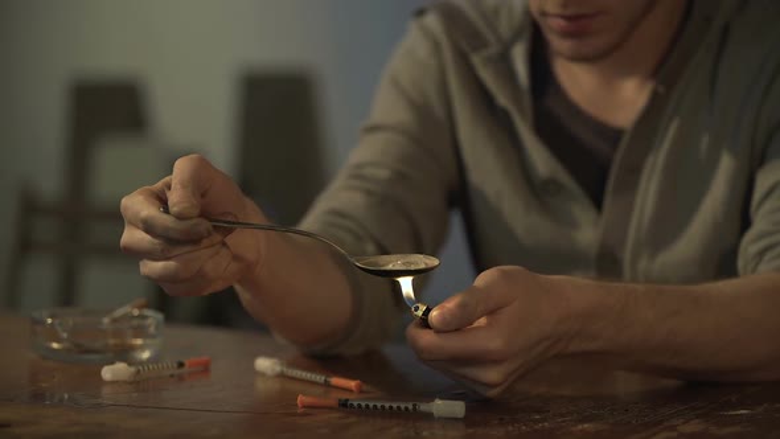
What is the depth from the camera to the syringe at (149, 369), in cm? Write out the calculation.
Opposite edges: (100, 373), (209, 366)
Actual size across the line of sight ≈ 12.2 cm
Apparent size = √((209 - 100)² + (373 - 366)²) = 109 px
Focal length ≈ 1010 px
Distance from the camera = focal length · actual size / apparent size = 1010 · 12.2 / 109 = 113.0 cm
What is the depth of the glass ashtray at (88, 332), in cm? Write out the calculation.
Opposite edges: (31, 335), (162, 337)
Actual size across the line of sight ≈ 15.7 cm
Apparent size = √((162 - 31)² + (337 - 335)²) = 131 px
Distance from the camera = focal length · actual size / apparent size = 1010 · 15.7 / 131 = 121.0 cm
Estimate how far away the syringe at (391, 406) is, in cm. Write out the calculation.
Opposite edges: (297, 404), (466, 409)
Actual size across the line of sight ≈ 16.3 cm
Apparent size = √((466 - 297)² + (409 - 404)²) = 169 px
Distance from the camera = focal length · actual size / apparent size = 1010 · 16.3 / 169 = 97.4 cm
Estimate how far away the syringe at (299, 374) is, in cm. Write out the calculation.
Opposite edges: (253, 363), (363, 385)
Actual size across the line of sight ≈ 12.5 cm
Apparent size = √((363 - 253)² + (385 - 363)²) = 112 px
Distance from the camera = focal length · actual size / apparent size = 1010 · 12.5 / 112 = 112.7 cm
